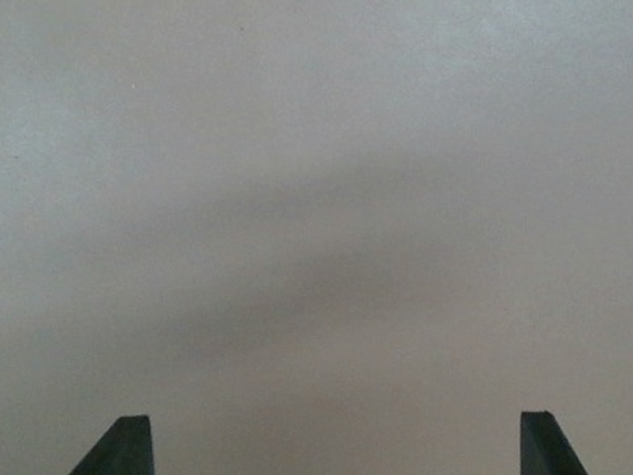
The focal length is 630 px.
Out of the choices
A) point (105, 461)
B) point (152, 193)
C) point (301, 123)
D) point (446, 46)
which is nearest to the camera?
point (105, 461)

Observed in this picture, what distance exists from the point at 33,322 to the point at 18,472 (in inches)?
6.67

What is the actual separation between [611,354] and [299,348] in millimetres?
294

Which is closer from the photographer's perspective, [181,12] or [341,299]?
[181,12]

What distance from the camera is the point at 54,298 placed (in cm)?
63.9

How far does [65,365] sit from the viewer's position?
656mm

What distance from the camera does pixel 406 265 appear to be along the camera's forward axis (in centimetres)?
57.6

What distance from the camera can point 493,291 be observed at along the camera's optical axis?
1.867 feet

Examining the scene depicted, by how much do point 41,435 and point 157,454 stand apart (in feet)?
0.40

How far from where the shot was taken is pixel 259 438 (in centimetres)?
64.5

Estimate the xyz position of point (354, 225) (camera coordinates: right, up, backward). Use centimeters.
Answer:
(3.6, 1.2, -57.4)

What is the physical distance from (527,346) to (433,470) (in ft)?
0.52

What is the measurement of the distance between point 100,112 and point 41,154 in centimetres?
7.2

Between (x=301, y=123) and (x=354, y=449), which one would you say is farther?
(x=354, y=449)

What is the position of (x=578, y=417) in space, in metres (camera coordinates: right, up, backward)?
(0.251, -0.173, -0.587)

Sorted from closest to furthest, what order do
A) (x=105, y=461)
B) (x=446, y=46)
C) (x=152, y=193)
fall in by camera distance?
1. (x=105, y=461)
2. (x=446, y=46)
3. (x=152, y=193)

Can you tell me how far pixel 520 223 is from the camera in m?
0.55

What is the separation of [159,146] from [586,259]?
15.90 inches

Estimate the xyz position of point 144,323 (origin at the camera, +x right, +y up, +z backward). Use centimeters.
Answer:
(-16.5, -8.3, -63.2)

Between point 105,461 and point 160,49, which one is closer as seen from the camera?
point 105,461

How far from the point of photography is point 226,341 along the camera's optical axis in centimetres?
62.4

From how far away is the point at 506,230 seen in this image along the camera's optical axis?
553 mm

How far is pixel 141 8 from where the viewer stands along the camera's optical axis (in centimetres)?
55.5
